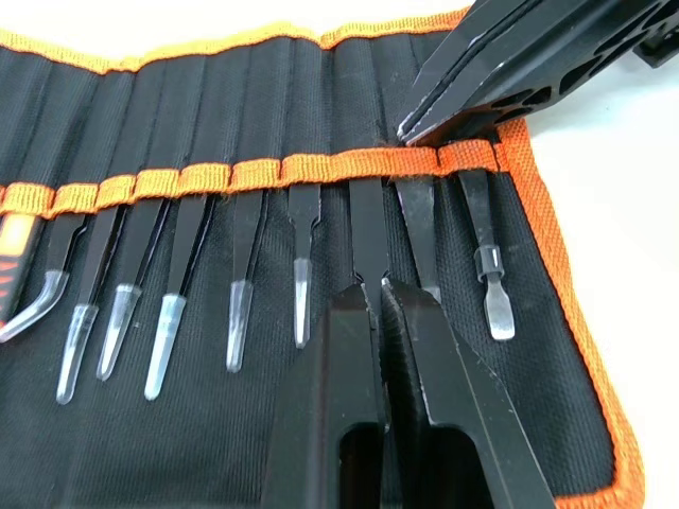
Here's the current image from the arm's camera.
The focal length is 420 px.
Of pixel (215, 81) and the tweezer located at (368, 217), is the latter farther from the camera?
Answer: no
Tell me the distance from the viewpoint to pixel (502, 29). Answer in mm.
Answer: 111 mm, roughly.
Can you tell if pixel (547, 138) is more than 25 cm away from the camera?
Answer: no
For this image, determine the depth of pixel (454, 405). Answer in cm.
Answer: Around 6.1 cm.
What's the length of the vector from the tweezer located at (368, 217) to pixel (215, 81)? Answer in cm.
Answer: ~8.7 cm
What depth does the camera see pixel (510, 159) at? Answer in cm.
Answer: I'd say 12.2 cm.
